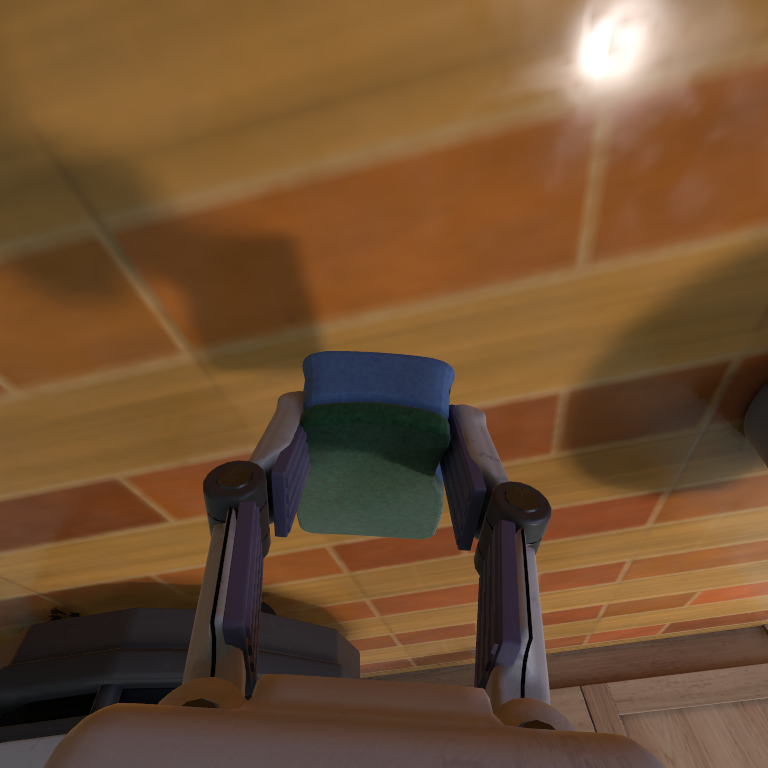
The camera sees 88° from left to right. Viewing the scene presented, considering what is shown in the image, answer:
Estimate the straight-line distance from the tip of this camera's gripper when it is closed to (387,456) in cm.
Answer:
0.5

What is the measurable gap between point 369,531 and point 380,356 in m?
0.092

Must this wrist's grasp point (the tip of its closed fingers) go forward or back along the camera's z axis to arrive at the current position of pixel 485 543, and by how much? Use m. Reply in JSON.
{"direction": "back", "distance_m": 0.031}

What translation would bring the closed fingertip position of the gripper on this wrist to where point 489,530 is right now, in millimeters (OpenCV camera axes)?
(29, 16, -34)

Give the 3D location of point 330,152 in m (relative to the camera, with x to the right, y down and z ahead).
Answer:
(-0.026, -0.114, 0.194)

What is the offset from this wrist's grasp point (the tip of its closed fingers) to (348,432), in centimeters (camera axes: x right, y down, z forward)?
(-1.0, -0.6, -0.9)

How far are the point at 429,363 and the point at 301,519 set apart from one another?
95 millimetres

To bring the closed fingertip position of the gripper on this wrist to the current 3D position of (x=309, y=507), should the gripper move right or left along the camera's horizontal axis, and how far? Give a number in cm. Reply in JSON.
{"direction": "left", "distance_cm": 3.0}

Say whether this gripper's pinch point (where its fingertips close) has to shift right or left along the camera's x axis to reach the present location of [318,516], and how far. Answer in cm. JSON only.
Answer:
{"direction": "left", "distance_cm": 2.7}

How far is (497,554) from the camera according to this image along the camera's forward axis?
0.087 metres

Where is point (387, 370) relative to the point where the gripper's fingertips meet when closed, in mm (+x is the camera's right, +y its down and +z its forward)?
(3, -27, 2)

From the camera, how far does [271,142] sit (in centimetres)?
18.9

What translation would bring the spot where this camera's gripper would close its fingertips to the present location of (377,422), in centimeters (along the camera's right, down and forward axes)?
(0.0, -1.0, -1.2)

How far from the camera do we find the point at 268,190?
0.668 ft

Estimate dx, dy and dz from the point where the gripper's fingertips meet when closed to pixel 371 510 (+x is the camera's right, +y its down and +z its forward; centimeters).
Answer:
(-0.4, 3.2, 3.4)

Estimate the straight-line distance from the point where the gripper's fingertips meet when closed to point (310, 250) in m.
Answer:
0.141

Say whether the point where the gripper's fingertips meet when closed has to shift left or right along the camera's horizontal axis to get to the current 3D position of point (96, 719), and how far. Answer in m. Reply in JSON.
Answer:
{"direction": "left", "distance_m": 0.031}

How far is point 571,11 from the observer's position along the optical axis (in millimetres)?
164

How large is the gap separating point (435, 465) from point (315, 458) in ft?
0.135

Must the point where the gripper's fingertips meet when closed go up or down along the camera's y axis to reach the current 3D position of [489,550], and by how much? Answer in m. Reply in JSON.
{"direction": "down", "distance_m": 0.019}
